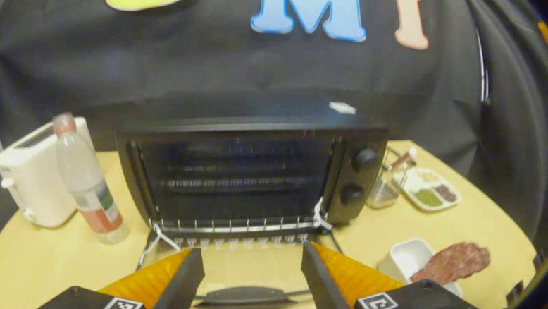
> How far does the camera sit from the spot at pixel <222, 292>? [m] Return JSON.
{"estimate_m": 0.22}
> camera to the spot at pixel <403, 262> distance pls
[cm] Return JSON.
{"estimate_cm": 27}
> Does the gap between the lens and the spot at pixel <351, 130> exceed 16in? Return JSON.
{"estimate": false}
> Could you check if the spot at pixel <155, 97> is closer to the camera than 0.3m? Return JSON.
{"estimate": false}
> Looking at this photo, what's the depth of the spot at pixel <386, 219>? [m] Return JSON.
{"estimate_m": 0.37}
